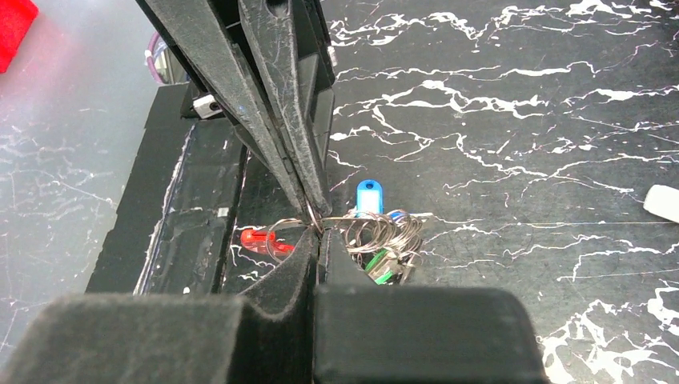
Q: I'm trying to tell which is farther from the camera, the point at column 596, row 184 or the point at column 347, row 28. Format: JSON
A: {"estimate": "point at column 347, row 28"}
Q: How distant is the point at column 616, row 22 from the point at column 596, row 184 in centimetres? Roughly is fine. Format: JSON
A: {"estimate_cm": 20}
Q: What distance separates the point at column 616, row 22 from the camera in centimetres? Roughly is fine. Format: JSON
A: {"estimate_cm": 35}
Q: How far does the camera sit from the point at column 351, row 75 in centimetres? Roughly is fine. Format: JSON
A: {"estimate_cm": 38}
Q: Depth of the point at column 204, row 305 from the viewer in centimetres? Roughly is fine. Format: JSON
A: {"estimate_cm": 3}
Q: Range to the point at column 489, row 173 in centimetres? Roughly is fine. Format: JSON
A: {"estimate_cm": 29}
